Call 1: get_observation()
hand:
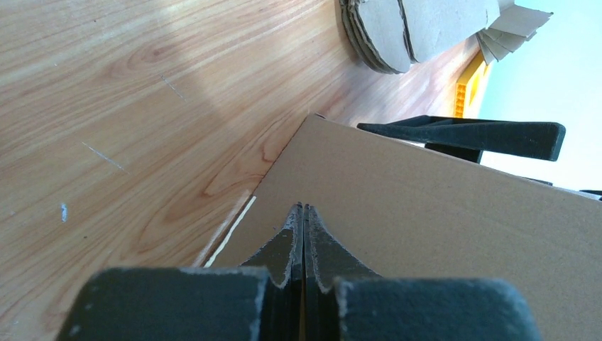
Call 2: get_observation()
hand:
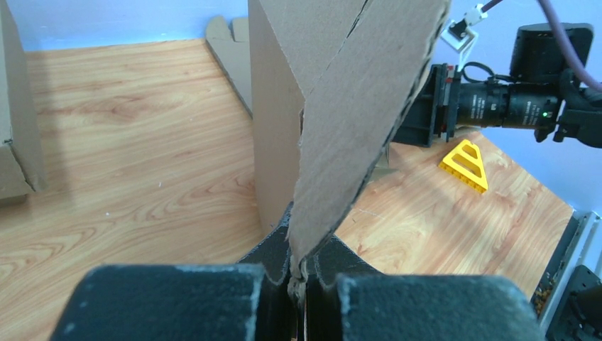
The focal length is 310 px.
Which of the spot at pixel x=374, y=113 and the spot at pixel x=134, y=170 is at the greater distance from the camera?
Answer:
Probably the spot at pixel x=134, y=170.
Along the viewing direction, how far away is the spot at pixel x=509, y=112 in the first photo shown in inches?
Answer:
The camera is 27.5 inches from the spot at pixel x=509, y=112 in the first photo shown.
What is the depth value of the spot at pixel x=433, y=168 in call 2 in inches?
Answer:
Looks like 22.5 inches.
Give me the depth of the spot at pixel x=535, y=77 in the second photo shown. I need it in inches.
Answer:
Close to 13.5 inches.
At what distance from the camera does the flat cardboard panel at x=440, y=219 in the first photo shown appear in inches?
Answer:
I'd estimate 4.9 inches.
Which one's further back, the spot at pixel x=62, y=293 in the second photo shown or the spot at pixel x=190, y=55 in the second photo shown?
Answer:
The spot at pixel x=190, y=55 in the second photo shown is the more distant one.
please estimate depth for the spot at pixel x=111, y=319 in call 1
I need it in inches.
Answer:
Around 1.2 inches.
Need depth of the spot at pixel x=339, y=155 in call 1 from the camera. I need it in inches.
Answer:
Roughly 6.4 inches from the viewpoint.
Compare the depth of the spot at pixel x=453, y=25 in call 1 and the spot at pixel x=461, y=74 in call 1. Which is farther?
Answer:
It's the spot at pixel x=461, y=74 in call 1.
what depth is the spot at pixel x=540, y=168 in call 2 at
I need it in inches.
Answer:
Somewhere near 27.4 inches.
